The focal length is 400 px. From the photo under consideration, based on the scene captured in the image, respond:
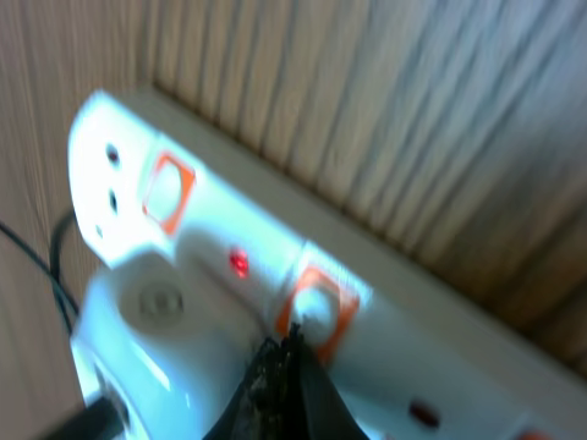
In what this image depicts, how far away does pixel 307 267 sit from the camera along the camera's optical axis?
9.4 cm

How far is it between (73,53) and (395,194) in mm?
145

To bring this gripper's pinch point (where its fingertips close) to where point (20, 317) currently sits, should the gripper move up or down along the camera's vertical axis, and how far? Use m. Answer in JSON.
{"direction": "down", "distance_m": 0.072}

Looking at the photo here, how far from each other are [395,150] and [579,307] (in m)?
0.05

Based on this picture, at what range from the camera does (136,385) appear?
0.266ft

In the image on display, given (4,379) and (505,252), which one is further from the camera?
(4,379)

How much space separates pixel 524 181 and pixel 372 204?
0.03 metres

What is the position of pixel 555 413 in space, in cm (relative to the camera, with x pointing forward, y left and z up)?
(7.4, -5.0, -3.7)

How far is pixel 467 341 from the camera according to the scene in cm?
8.2

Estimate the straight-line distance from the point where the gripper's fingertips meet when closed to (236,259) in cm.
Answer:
2.9

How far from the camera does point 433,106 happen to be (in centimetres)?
8.2

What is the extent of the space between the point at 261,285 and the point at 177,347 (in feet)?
0.09

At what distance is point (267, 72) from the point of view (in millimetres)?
105

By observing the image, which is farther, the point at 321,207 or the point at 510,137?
the point at 321,207

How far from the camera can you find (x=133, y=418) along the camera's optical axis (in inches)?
3.29

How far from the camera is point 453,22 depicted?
0.07m

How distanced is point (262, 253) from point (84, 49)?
12.0 cm

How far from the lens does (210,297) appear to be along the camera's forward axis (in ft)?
0.31

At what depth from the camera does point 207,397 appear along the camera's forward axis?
80mm

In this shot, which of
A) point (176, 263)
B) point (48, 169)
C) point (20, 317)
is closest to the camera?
point (176, 263)

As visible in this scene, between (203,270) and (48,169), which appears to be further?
(48,169)

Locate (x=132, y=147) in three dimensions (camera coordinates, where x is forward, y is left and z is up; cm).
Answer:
(11.8, 4.8, 2.2)

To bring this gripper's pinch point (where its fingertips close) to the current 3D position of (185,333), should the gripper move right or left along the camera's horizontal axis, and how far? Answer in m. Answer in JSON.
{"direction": "left", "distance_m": 0.023}

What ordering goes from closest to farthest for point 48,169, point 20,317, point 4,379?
point 48,169
point 20,317
point 4,379

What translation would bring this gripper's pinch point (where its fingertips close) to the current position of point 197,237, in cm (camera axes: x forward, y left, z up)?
(1.3, 2.6, 3.0)

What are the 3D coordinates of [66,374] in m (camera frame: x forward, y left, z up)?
(0.397, 0.228, -0.156)
